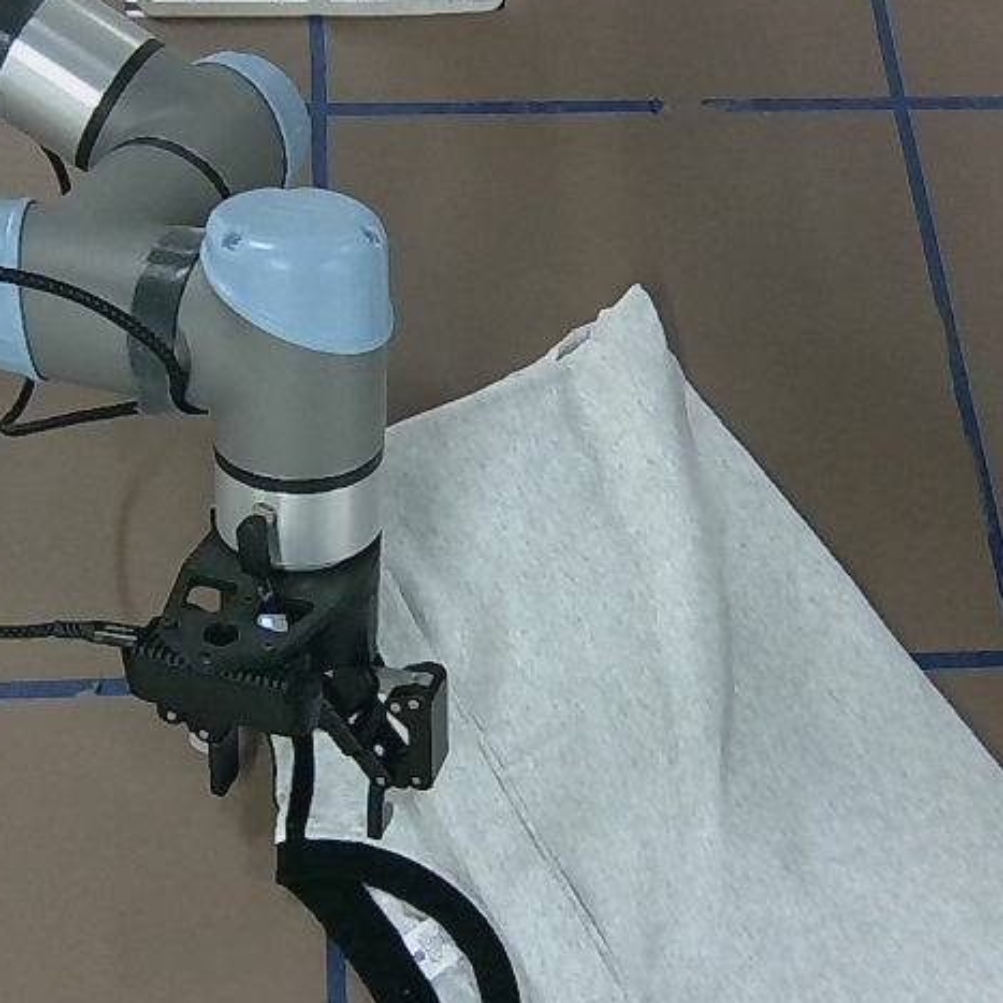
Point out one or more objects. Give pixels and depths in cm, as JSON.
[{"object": "grey cartoon print t-shirt", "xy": [757, 961], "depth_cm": 77.0}]
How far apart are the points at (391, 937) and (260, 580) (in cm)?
24.5
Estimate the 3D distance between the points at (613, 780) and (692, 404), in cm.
23.6
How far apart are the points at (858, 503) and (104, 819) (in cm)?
47.5
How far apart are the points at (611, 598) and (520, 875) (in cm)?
16.9
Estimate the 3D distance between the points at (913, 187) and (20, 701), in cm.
66.5
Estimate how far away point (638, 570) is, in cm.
85.9
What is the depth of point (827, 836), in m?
0.81
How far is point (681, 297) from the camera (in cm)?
95.2
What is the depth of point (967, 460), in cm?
91.3
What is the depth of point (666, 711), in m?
0.83
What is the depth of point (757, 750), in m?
0.82
